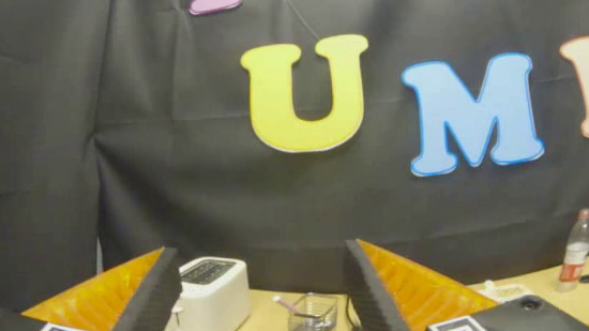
Is pixel [179, 33] nearer to the point the photo was taken from than pixel [18, 205]?
[A] Yes
[B] No
Answer: [B]
Nearer to camera: pixel [172, 68], or pixel [498, 84]?
[A] pixel [172, 68]
[B] pixel [498, 84]
Answer: [B]
the depth at pixel [404, 187]?
[A] 401.3 cm
[B] 84.2 cm
[C] 183.8 cm
Answer: [B]
Please tell me the depth of pixel [388, 58] as seen from the camera.
[A] 41.7 cm
[B] 85.0 cm
Answer: [B]
Determine the distance from pixel [74, 29] to pixel [388, 58].
[A] 281.4 cm
[B] 165.9 cm
[C] 477.3 cm
[D] 97.8 cm
Answer: [D]
How far do you reckon pixel [18, 205] is from pixel [172, 68]?
[A] 66.0 cm
[B] 124.1 cm
Answer: [A]
